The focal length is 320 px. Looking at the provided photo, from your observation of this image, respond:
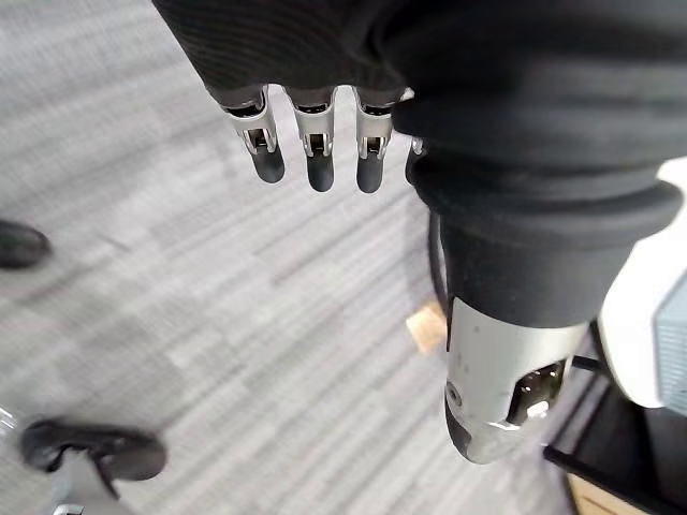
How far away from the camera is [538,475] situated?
1.200 m

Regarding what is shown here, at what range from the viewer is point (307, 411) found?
67.0 cm

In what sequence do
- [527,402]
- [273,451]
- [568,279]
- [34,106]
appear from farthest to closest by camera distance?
[273,451], [34,106], [527,402], [568,279]

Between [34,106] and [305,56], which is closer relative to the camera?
[305,56]

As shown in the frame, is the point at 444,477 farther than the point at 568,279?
Yes

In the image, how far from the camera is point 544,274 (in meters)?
0.071

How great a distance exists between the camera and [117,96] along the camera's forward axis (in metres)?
0.504

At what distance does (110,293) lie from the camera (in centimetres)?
51.1

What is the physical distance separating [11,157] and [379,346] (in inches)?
27.62

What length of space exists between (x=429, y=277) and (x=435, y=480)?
0.551 meters

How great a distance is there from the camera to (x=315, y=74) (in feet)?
0.318

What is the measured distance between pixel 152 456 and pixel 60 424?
14.3 centimetres

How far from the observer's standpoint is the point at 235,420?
0.602 metres

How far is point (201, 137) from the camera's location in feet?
1.829

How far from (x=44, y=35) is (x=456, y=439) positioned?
71.1cm

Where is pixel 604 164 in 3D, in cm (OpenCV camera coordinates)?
(4.2, -1.7, 5.4)

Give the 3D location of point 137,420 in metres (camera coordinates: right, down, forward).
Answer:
(-0.350, 0.249, 0.531)

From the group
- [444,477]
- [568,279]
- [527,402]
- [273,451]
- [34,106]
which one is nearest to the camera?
[568,279]

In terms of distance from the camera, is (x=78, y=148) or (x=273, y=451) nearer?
(x=78, y=148)

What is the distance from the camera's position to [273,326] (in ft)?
2.058

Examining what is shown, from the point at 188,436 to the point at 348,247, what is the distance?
0.454 meters

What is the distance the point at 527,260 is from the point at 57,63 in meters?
0.680

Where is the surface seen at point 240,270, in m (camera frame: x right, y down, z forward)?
(-0.205, 0.006, 0.597)
